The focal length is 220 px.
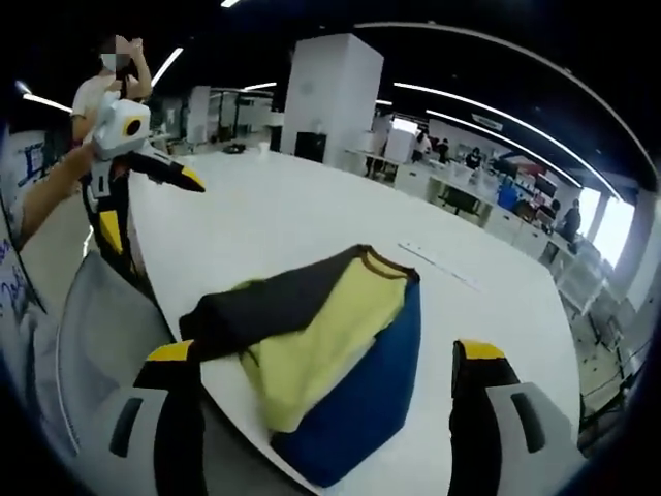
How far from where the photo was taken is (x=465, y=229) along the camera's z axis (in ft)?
2.756

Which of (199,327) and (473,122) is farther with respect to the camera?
(473,122)

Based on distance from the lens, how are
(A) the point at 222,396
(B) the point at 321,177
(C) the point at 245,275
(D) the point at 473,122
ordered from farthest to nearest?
(D) the point at 473,122 → (B) the point at 321,177 → (C) the point at 245,275 → (A) the point at 222,396

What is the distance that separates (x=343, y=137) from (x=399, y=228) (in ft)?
8.743

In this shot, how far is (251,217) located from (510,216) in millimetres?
2357

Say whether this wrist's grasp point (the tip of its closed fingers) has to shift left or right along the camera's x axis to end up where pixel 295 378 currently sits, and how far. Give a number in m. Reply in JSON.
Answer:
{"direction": "left", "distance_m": 0.045}

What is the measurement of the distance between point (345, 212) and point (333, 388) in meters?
0.592

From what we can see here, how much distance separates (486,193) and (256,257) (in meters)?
2.450

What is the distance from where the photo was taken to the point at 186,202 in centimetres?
65.7

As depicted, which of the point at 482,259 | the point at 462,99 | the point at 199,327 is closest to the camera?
the point at 199,327

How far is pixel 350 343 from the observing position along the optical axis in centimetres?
25.5

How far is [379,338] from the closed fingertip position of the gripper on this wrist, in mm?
221

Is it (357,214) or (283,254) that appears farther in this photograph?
(357,214)

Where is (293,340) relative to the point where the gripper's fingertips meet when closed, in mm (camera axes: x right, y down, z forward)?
(-56, 71, 155)

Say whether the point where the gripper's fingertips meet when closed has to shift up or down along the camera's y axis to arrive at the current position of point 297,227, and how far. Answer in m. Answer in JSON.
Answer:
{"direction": "up", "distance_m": 0.114}

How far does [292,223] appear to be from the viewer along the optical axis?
62.1cm

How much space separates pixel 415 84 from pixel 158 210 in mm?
5470

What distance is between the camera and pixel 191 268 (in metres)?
0.393

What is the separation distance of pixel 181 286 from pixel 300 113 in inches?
129.81

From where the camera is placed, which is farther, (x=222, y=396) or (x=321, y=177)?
(x=321, y=177)

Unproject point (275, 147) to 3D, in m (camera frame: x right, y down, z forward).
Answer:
(-0.910, -1.817, 3.538)

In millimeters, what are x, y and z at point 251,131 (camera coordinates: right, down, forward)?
(-2284, -3587, 5732)

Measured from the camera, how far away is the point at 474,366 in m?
0.066

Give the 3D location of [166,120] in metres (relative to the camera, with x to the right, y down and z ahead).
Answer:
(-4.304, -3.476, 3.949)

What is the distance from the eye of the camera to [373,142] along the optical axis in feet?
8.178

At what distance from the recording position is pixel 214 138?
529.1 cm

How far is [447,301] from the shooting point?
426 millimetres
